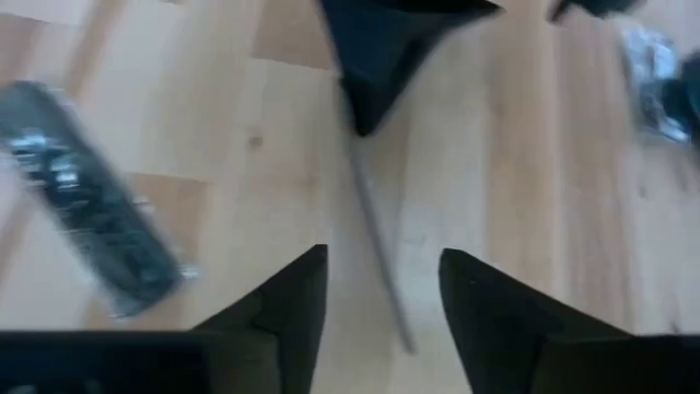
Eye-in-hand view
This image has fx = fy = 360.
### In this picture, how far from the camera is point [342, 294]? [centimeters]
16.3

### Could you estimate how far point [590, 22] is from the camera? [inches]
9.0

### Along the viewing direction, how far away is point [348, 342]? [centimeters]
15.8

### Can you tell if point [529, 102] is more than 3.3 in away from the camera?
yes

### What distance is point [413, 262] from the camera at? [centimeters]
17.1

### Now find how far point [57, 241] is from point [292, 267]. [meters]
0.132

